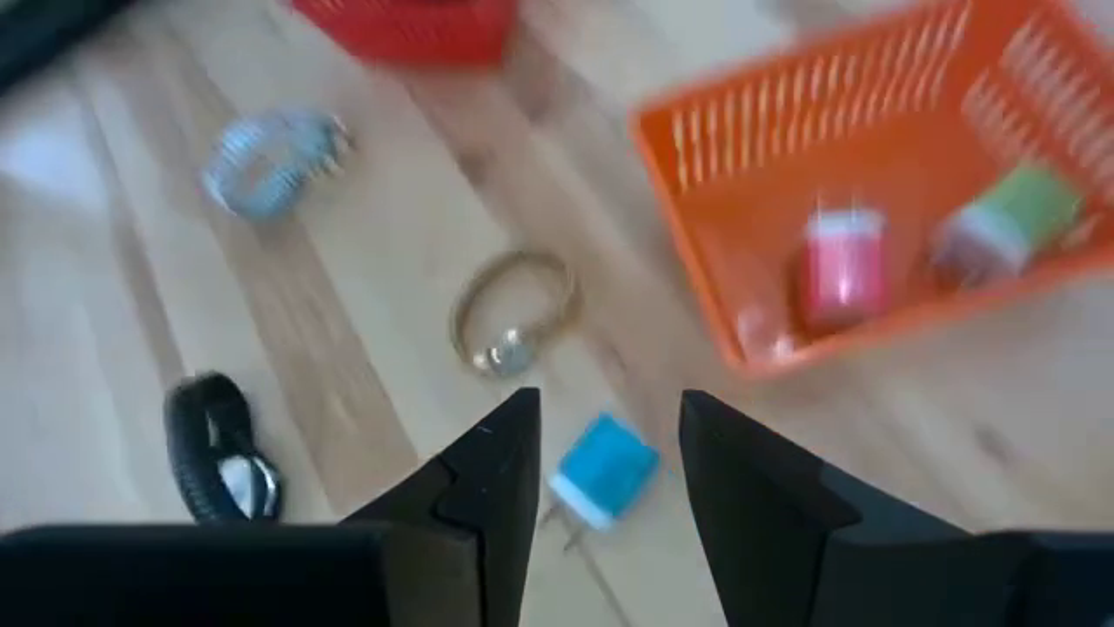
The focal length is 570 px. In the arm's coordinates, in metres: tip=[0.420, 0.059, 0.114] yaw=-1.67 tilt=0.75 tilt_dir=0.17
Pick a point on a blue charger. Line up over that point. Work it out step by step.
Blue charger: at (599, 471)
Spot straight below the gripper: (656, 464)
Gap right in the image ≈ -0.020 m
Gap up in the image ≈ -0.003 m
Image right, in the arm's axes = (cos(yaw), sin(yaw)) = (cos(-1.67), sin(-1.67)) = (-0.099, -0.995)
Image up, in the arm's axes = (-sin(yaw), cos(yaw)) = (0.995, -0.099)
Move = gap right · image right + gap up · image up = -0.020 · (-0.099, -0.995) + (-0.003) · (0.995, -0.099) = (-0.001, 0.020) m
New position = tip + move = (0.420, 0.059) + (-0.001, 0.020) = (0.419, 0.079) m
Length of the move = √((-0.001)² + 0.020²) = 0.02002 m
Lined up already (within 0.02 m)? 0.02002 ≥ 0.02, so no
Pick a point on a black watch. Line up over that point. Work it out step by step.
Black watch: at (220, 448)
Spot straight below the gripper: (656, 464)
Gap right in the image ≈ -0.194 m
Gap up in the image ≈ 0.011 m
Image right, in the arm's axes = (cos(yaw), sin(yaw)) = (cos(-1.67), sin(-1.67)) = (-0.099, -0.995)
Image up, in the arm's axes = (-sin(yaw), cos(yaw)) = (0.995, -0.099)
Move = gap right · image right + gap up · image up = -0.194 · (-0.099, -0.995) + 0.011 · (0.995, -0.099) = (0.030, 0.192) m
New position = tip + move = (0.420, 0.059) + (0.030, 0.192) = (0.450, 0.251) m
Length of the move = √(0.030² + 0.192²) = 0.194 m
Lined up already (within 0.02 m)? 0.194 ≥ 0.02, so no
